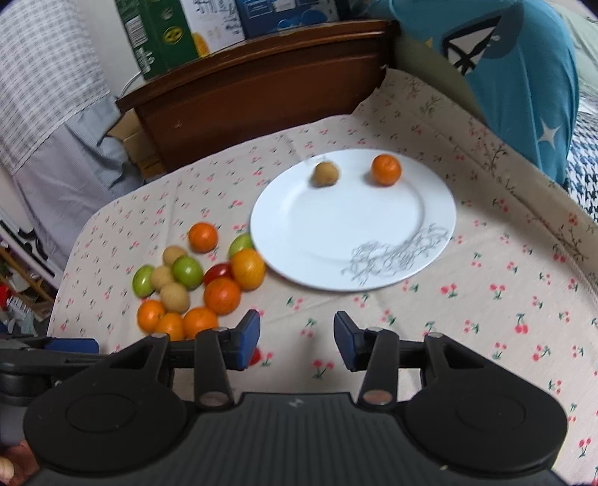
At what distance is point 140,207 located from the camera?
39.5 cm

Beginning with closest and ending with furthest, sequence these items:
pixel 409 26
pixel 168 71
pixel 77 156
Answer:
pixel 409 26 < pixel 168 71 < pixel 77 156

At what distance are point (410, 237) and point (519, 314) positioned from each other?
0.121 m

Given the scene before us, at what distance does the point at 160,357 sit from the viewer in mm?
72

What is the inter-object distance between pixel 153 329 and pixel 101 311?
0.113m

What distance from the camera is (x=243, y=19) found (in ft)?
1.628

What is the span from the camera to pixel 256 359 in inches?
7.77

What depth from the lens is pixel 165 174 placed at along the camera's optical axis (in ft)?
2.097

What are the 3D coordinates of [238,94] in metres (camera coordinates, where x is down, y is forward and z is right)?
(-0.262, 0.406, -0.095)

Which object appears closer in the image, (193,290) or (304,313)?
(304,313)

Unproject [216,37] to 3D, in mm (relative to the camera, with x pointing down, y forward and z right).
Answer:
(-398, 390, -147)

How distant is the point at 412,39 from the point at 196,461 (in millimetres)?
457

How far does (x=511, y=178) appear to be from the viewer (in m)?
0.196

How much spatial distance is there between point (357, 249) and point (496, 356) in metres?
0.149

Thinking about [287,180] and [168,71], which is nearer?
[287,180]

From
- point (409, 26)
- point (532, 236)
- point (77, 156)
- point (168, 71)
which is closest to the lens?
point (532, 236)

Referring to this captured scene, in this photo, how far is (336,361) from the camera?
0.183 metres

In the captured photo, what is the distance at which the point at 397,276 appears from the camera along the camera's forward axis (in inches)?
8.01

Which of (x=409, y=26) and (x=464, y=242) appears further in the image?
(x=409, y=26)

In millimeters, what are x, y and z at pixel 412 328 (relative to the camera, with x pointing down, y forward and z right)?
(56, 184, 85)

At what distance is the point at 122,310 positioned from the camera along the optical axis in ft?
0.858

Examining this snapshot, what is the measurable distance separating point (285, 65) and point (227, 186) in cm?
22.2

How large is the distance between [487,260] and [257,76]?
41.2 cm
